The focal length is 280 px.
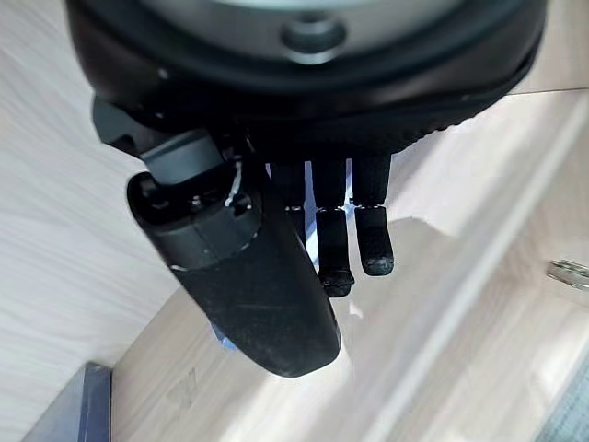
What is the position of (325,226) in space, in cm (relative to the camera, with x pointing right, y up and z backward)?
(1.7, 0.2, -14.4)

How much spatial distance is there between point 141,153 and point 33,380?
51.3 cm

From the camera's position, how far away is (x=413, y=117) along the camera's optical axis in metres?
0.062

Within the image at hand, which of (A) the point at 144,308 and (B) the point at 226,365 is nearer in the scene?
(B) the point at 226,365

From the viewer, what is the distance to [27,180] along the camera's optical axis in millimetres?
317

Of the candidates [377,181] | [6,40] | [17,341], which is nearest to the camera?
[377,181]

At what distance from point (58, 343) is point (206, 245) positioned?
476 millimetres

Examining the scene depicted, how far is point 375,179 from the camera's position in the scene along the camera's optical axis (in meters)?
0.135

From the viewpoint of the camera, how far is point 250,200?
55 mm

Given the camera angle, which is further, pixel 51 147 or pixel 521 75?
pixel 51 147

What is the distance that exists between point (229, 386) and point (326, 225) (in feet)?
0.678

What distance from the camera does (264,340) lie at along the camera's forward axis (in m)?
0.074

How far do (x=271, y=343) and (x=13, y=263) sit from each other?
0.417 meters

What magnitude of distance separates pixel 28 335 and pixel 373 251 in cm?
46.4

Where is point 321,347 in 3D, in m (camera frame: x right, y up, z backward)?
(0.009, -0.035, -0.082)

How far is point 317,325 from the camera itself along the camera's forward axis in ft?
0.252

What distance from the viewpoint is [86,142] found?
336 millimetres

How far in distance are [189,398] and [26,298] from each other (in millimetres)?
250

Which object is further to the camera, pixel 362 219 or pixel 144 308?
pixel 144 308

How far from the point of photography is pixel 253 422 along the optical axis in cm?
22.5

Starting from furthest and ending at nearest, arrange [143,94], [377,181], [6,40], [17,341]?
[17,341]
[6,40]
[377,181]
[143,94]

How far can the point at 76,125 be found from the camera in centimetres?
32.6

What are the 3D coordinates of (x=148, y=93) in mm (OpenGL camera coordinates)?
(-25, 24, -48)
